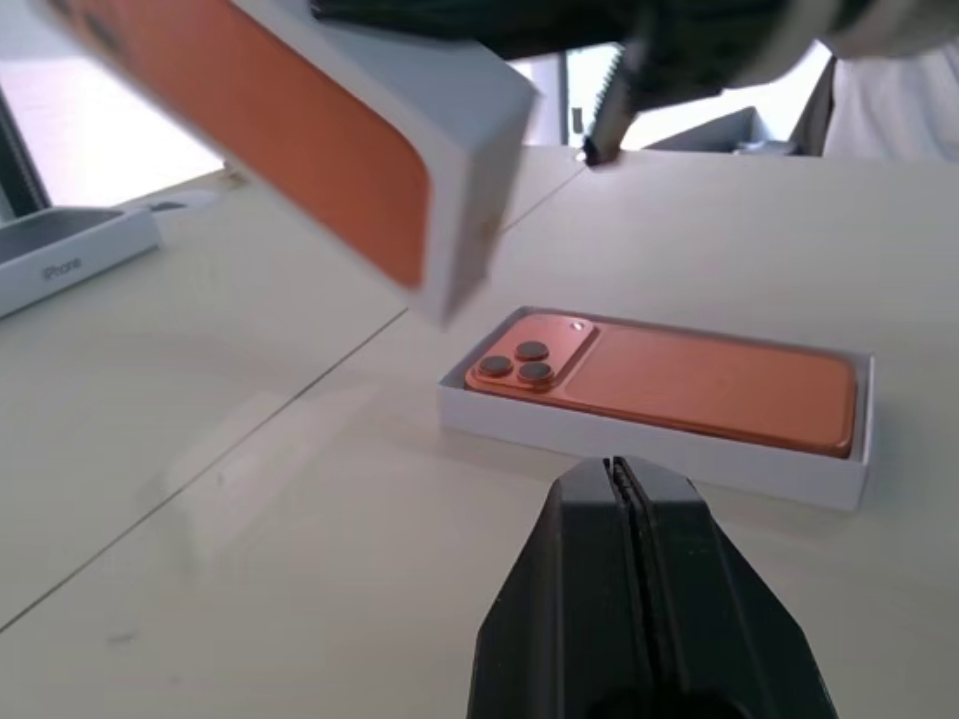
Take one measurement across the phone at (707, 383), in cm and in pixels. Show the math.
Physical size: about 15.6 cm
Endpoints: (491, 346), (855, 409)
Apparent size = sqrt((855 - 491)^2 + (409 - 346)^2) = 369 px
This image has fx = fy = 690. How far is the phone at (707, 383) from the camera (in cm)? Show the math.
Distance from the camera = focal length * physical size / apparent size = 690 * 15.6 / 369 = 29.2 cm
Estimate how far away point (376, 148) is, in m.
0.15
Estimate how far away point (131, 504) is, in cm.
26.7
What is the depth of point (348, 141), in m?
0.15
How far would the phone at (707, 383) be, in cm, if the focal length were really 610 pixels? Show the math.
Distance from the camera = focal length * physical size / apparent size = 610 * 15.6 / 369 = 25.8 cm
